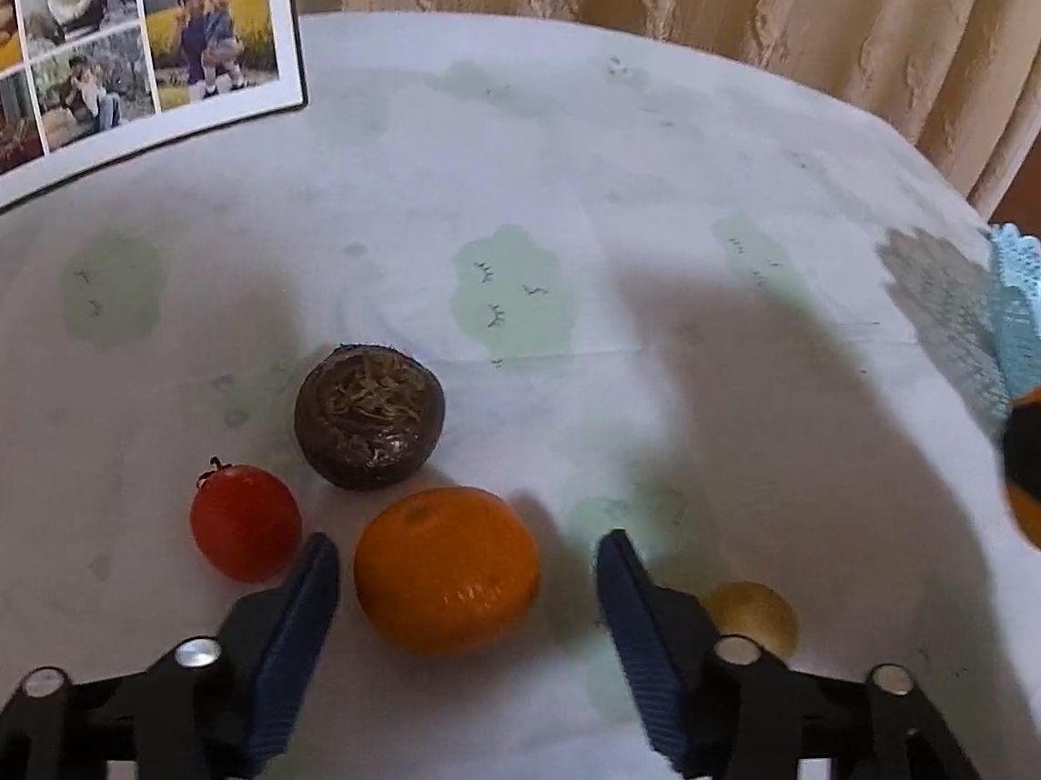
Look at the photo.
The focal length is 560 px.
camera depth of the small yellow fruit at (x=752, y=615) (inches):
4.3
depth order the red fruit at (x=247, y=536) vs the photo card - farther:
photo card
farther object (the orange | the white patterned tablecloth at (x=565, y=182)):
white patterned tablecloth
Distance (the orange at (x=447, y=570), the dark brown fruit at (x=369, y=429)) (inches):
1.8
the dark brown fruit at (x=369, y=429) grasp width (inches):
1.5
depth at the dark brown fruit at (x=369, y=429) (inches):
5.3
